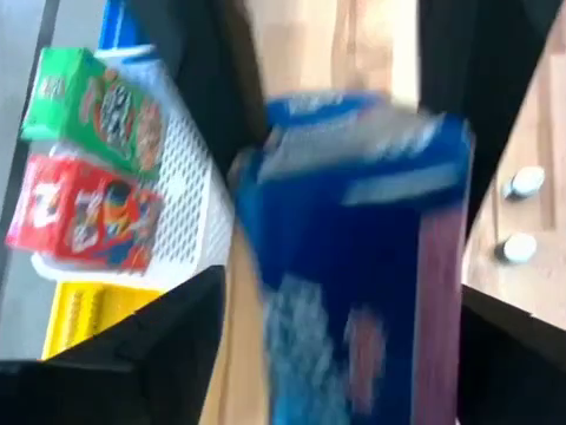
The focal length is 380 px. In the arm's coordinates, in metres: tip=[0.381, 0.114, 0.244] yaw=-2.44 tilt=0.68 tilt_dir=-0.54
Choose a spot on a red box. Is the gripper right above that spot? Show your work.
Red box: pixel (87, 213)
Going straight down, the gripper lands at: (320, 282)
Error right in the image ~ -0.194 m
Error up in the image ~ 0.071 m
Image right, in the arm's axes = (cos(yaw), sin(yaw)) = (cos(-2.44), sin(-2.44)) = (-0.764, -0.645)
Image up, in the arm's axes = (-sin(yaw), cos(yaw)) = (0.645, -0.764)
Move = error right * image right + error up * image up = -0.194 * (-0.764, -0.645) + 0.071 * (0.645, -0.764) = (0.194, 0.071) m
Goal = tip + move = (0.381, 0.114) + (0.194, 0.071) = (0.575, 0.185) m
Length of the move = sqrt(0.194**2 + 0.071**2) = 0.207 m
Lined up (within 0.02 m)? 0.207 >= 0.02, so no
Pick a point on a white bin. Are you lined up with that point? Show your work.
White bin: pixel (188, 177)
Going straight down, the gripper lands at: (320, 282)
Error right in the image ~ -0.167 m
Error up in the image ~ 0.133 m
Image right, in the arm's axes = (cos(yaw), sin(yaw)) = (cos(-2.44), sin(-2.44)) = (-0.764, -0.645)
Image up, in the arm's axes = (-sin(yaw), cos(yaw)) = (0.645, -0.764)
Move = error right * image right + error up * image up = -0.167 * (-0.764, -0.645) + 0.133 * (0.645, -0.764) = (0.213, 0.006) m
Goal = tip + move = (0.381, 0.114) + (0.213, 0.006) = (0.594, 0.120) m
Length of the move = sqrt(0.213**2 + 0.006**2) = 0.213 m
Lined up (within 0.02 m)? 0.213 >= 0.02, so no
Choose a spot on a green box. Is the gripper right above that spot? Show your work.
Green box: pixel (98, 106)
Going straight down, the gripper lands at: (320, 282)
Error right in the image ~ -0.194 m
Error up in the image ~ 0.159 m
Image right, in the arm's axes = (cos(yaw), sin(yaw)) = (cos(-2.44), sin(-2.44)) = (-0.764, -0.645)
Image up, in the arm's axes = (-sin(yaw), cos(yaw)) = (0.645, -0.764)
Move = error right * image right + error up * image up = -0.194 * (-0.764, -0.645) + 0.159 * (0.645, -0.764) = (0.251, 0.004) m
Goal = tip + move = (0.381, 0.114) + (0.251, 0.004) = (0.632, 0.118) m
Length of the move = sqrt(0.251**2 + 0.004**2) = 0.251 m
Lined up (within 0.02 m)? 0.251 >= 0.02, so no
